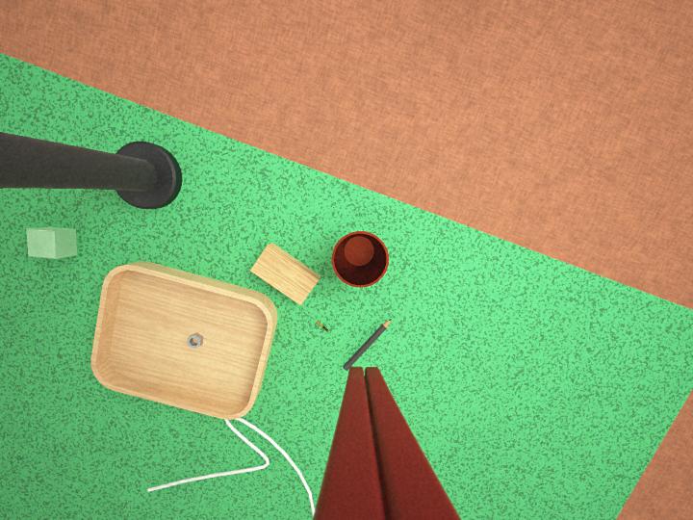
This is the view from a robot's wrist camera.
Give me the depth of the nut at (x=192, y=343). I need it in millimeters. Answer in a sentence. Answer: The nut at (x=192, y=343) is at a depth of 501 mm.
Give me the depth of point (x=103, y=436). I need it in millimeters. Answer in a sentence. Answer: Point (x=103, y=436) is at a depth of 539 mm.
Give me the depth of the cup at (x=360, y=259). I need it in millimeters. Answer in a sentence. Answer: The cup at (x=360, y=259) is at a depth of 479 mm.
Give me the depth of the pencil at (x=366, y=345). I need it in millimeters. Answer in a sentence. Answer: The pencil at (x=366, y=345) is at a depth of 495 mm.
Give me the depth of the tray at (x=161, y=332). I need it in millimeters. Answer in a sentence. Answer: The tray at (x=161, y=332) is at a depth of 505 mm.
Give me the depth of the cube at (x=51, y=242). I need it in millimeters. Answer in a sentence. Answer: The cube at (x=51, y=242) is at a depth of 449 mm.
